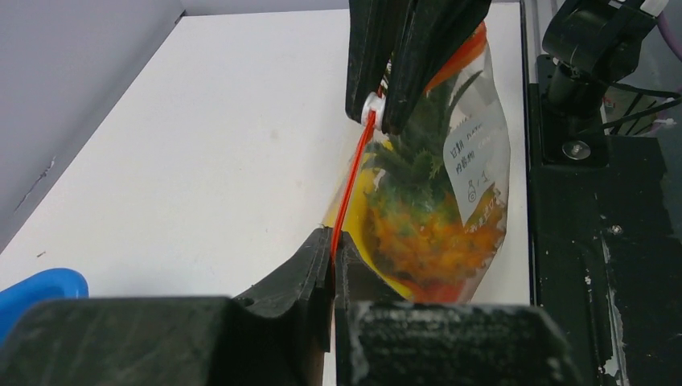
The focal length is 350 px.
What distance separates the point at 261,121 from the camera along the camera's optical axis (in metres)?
0.55

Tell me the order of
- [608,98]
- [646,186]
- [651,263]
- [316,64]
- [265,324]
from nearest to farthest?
[265,324]
[651,263]
[646,186]
[608,98]
[316,64]

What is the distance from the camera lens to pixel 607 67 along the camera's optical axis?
0.36 m

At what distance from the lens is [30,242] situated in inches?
19.71

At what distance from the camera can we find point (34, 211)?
1.746 ft

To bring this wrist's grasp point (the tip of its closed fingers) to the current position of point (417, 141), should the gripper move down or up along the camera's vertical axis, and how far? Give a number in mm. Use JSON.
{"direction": "up", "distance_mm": 44}

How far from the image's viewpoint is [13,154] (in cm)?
54.4

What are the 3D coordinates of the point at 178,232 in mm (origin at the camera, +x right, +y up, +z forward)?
(-224, -47, 465)

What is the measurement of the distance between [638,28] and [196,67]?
665 mm

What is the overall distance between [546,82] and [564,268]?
26.7 cm

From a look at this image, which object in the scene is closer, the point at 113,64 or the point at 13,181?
the point at 13,181

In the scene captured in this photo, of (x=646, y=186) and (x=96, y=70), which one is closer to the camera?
(x=646, y=186)

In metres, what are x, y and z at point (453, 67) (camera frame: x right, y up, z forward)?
(0.052, 0.063, 0.168)

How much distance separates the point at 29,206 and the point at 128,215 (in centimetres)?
19.5

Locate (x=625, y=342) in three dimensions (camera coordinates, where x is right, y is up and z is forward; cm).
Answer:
(25.1, -13.0, 31.0)

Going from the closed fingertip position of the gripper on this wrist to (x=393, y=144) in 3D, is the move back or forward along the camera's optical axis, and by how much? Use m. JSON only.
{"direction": "forward", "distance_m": 0.024}

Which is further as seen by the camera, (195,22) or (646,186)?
(195,22)

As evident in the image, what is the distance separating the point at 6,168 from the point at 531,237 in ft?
2.47

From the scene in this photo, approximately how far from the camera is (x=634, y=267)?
1.118 ft

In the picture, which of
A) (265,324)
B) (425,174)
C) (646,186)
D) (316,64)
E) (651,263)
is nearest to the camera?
(265,324)

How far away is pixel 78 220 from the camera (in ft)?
1.66

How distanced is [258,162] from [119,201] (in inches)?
8.56

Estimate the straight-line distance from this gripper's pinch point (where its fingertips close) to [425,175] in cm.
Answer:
6.3

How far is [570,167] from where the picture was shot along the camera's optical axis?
0.41 meters

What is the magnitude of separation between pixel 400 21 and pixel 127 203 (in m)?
0.51

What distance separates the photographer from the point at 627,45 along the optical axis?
344 mm

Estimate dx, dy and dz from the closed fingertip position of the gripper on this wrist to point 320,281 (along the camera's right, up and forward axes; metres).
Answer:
(-0.002, -0.006, -0.056)
